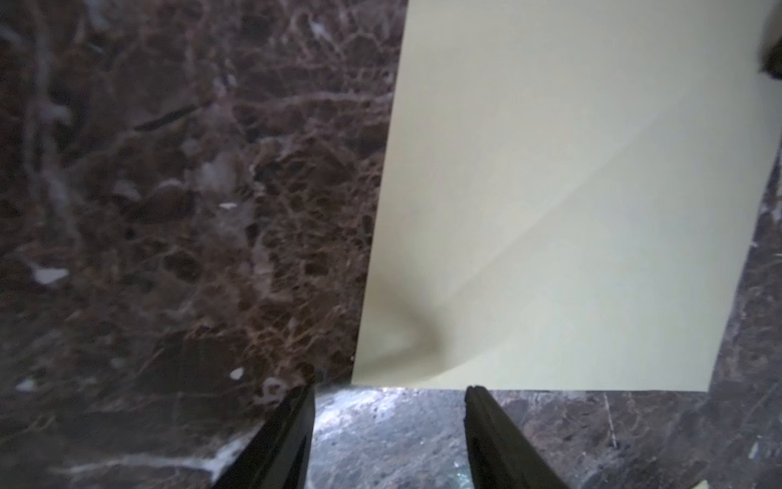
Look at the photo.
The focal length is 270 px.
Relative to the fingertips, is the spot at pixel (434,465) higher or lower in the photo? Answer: lower
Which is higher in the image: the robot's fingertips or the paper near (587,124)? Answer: the paper near (587,124)
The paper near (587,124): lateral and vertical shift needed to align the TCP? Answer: right by 80 millimeters, up by 79 millimeters
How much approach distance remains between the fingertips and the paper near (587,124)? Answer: 56 millimeters
